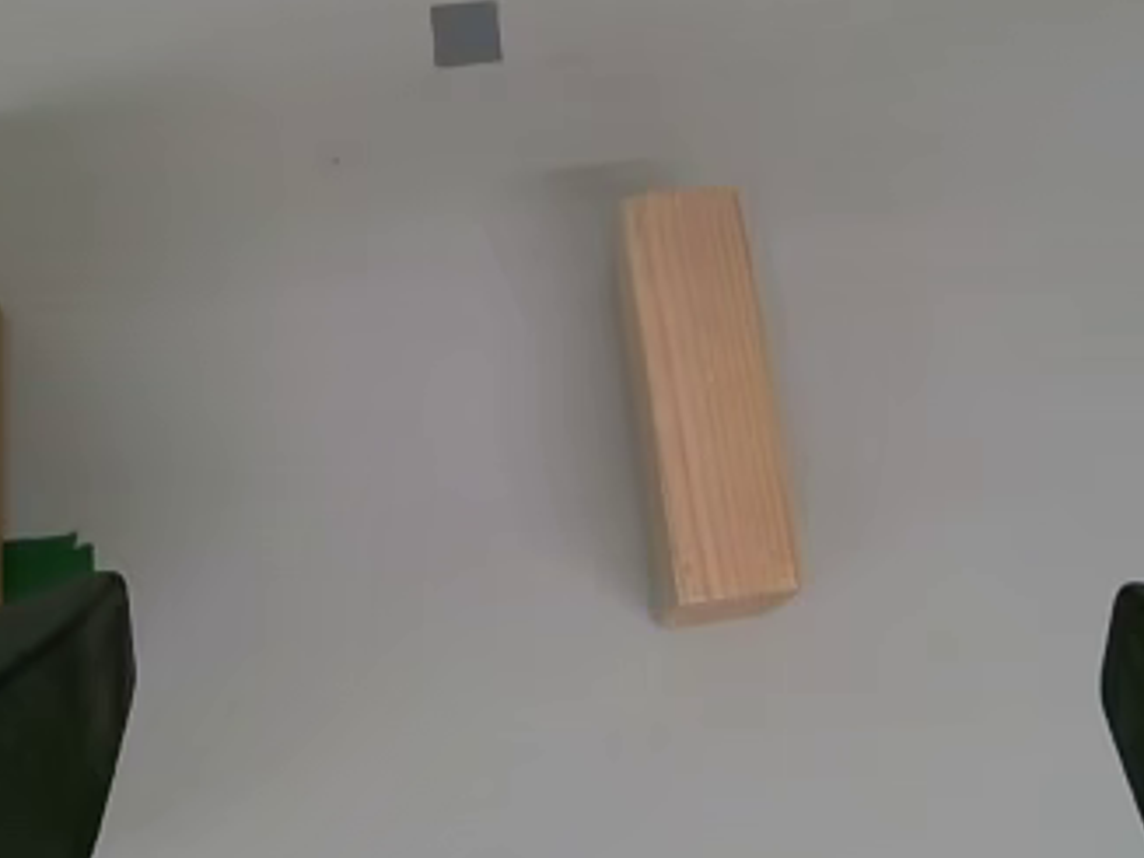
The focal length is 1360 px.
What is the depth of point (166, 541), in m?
0.45
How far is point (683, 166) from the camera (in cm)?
47.8
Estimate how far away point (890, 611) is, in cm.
43.7
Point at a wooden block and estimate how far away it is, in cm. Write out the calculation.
Location: (725, 523)
Edge pixels: (683, 189), (732, 613)
Size in pixels = sqrt((732 - 683)^2 + (613 - 189)^2) = 427 px
Real size: about 12.6 cm
Depth = focal length * real size / size in pixels = 1360 * 12.6 / 427 = 40.1 cm
